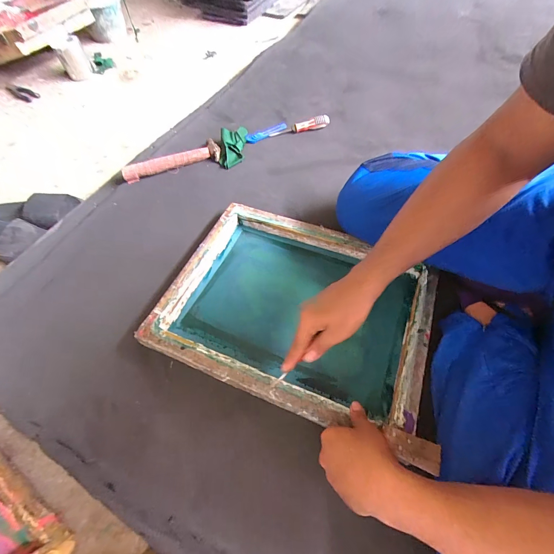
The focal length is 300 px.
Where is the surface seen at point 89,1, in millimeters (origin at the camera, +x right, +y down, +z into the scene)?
(-697, -1025, 1103)

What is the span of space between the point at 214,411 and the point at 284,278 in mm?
277

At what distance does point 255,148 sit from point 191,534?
0.826 meters

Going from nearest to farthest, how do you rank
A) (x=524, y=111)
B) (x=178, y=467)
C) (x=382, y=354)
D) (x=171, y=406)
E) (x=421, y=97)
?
(x=524, y=111), (x=178, y=467), (x=171, y=406), (x=382, y=354), (x=421, y=97)

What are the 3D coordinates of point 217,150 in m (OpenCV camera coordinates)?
(-0.157, -0.336, 0.787)

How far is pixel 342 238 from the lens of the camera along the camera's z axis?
609mm

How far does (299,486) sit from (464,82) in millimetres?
1524

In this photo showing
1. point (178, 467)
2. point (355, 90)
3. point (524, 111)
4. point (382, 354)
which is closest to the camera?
point (524, 111)

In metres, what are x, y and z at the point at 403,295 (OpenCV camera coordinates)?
(0.239, 0.036, 0.558)

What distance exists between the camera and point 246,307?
1.873 ft

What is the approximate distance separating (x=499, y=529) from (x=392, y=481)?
0.085m

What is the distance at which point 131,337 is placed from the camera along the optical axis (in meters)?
0.529

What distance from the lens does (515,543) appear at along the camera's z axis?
0.779 feet

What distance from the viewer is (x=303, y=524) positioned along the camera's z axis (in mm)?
387

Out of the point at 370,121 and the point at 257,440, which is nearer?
the point at 257,440

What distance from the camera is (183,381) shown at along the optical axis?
1.616ft

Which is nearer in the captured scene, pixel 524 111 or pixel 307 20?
pixel 524 111

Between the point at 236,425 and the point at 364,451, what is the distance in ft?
0.667

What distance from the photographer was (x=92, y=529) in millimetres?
442

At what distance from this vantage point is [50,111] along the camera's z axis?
106.8 centimetres

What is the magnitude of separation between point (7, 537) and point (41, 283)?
16.76 inches

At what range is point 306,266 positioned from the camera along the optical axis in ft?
2.048

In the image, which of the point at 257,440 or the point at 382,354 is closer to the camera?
the point at 257,440
